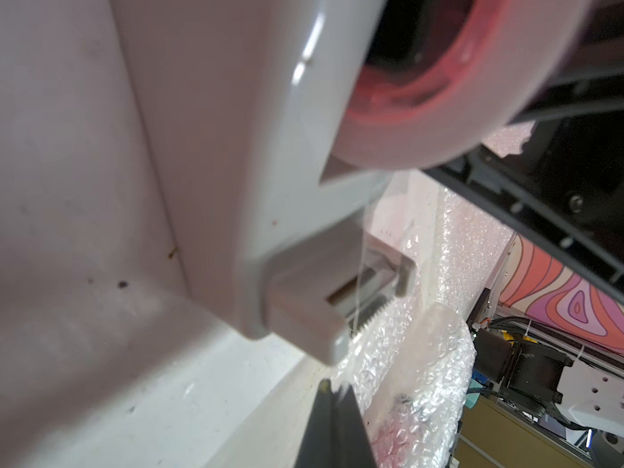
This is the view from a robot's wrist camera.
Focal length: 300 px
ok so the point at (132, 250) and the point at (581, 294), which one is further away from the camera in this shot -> point at (581, 294)
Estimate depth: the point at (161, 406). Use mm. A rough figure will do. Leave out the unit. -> 87
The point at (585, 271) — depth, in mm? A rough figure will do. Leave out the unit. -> 73
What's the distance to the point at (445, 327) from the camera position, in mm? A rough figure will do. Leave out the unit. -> 243
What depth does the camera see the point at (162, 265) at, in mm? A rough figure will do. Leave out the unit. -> 74
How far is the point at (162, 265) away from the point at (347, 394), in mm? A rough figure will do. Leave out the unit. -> 59
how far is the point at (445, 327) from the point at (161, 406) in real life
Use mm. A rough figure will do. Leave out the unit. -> 221
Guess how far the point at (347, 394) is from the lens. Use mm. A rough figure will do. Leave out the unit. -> 86
